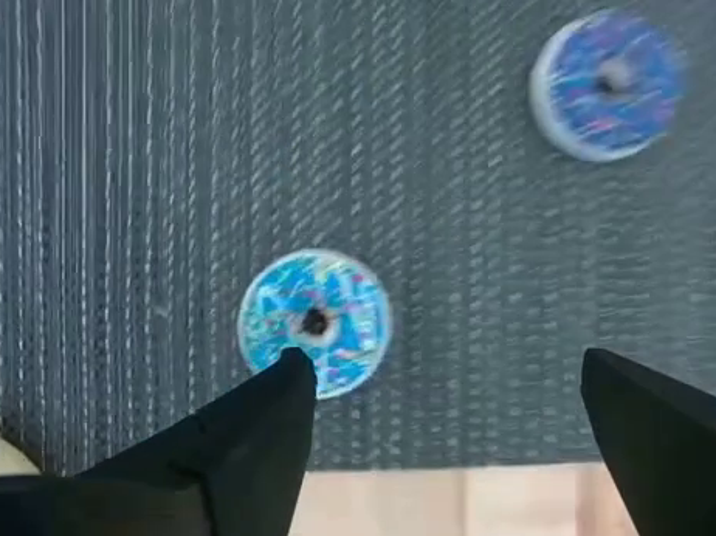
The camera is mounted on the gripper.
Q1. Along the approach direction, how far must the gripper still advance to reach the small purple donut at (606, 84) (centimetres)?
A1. Approximately 8.2 cm.

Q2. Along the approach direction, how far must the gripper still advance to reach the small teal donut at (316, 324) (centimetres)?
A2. Approximately 4.7 cm.

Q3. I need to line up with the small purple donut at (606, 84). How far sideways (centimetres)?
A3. 5.6 cm to the right.

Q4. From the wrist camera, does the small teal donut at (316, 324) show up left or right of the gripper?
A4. Left.

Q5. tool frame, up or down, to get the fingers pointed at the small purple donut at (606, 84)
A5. Up.

